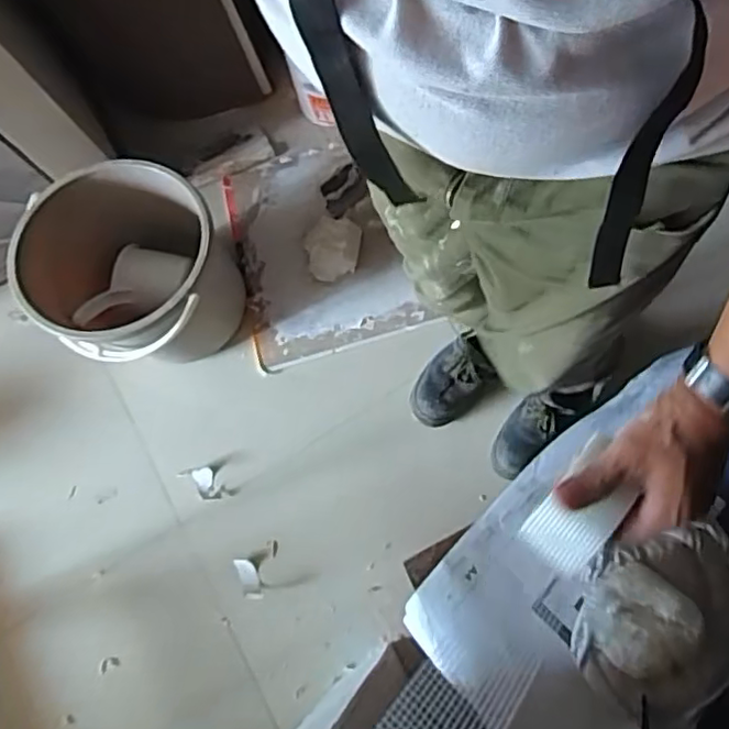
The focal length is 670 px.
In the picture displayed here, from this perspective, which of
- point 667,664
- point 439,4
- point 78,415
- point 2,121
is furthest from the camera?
point 78,415

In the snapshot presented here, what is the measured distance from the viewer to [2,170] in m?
1.21

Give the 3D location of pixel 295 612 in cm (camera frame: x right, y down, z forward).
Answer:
(-10.1, 40.9, 122.2)

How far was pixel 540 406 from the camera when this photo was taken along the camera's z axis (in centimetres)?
114.4

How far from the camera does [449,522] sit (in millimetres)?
1219

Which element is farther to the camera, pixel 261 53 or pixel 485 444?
pixel 261 53

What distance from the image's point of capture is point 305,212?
4.639 feet

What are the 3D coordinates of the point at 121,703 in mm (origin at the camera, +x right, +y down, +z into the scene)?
(-360, 516, 1201)

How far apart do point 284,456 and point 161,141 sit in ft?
2.35

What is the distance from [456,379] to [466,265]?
0.54 meters

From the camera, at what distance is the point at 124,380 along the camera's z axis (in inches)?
53.01

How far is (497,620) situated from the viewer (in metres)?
0.71

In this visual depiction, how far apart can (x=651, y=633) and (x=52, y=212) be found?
106.5 cm

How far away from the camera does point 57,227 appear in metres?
1.17

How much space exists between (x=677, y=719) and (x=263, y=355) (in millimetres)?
939

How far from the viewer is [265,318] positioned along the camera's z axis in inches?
53.44

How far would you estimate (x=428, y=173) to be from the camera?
1.629 ft

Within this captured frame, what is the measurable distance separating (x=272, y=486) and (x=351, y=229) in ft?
1.68

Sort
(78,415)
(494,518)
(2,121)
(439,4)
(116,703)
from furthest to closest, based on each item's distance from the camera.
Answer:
(78,415)
(116,703)
(2,121)
(494,518)
(439,4)

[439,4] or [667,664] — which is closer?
[439,4]

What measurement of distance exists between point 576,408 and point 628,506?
2.126 ft

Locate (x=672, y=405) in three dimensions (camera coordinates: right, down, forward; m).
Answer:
(0.210, 0.028, 0.429)

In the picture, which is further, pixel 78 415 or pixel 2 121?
pixel 78 415
